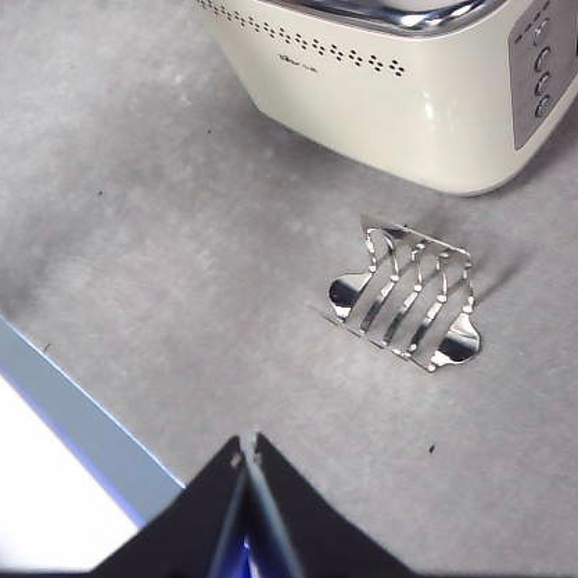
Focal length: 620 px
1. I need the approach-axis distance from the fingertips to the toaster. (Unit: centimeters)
26
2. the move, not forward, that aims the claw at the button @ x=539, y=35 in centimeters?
right by 15, then up by 10
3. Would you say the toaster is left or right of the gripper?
right
